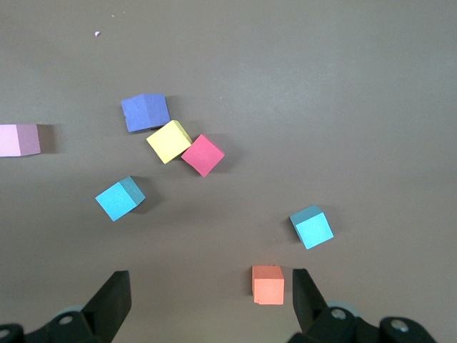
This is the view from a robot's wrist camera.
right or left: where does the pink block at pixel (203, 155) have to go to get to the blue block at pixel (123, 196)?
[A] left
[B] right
[A] left
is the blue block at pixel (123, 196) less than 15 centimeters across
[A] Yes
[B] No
[A] Yes
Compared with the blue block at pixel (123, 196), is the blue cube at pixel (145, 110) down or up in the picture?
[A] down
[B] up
[B] up
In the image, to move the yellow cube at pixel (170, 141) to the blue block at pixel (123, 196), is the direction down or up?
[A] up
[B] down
[B] down
